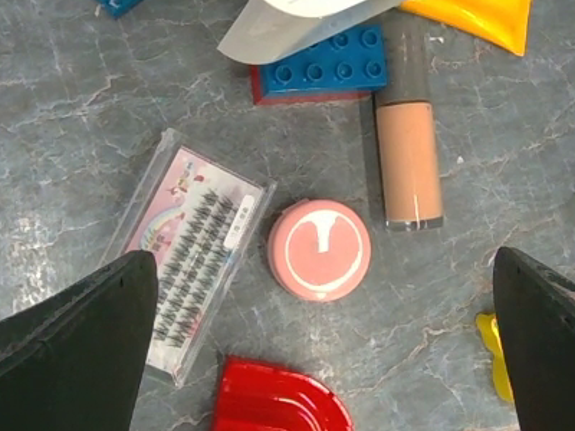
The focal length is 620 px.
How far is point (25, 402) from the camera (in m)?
0.082
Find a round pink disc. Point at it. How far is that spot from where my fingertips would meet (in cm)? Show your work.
Where the fingertips would meet: at (322, 262), depth ≈ 14.9 cm
Round pink disc: at (318, 233), depth ≈ 33.1 cm
Ahead = object depth - fingertip depth = 33.1 - 14.9 = 18.2 cm
Right of the fingertips ≈ -0.4 cm
Down from the fingertips ≈ 0.8 cm
Total distance = √(ahead² + right² + down²) = √(18.2² + (-0.4)² + 0.8²) = 18.2 cm
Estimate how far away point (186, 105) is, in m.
0.330
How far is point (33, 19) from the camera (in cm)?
30.9
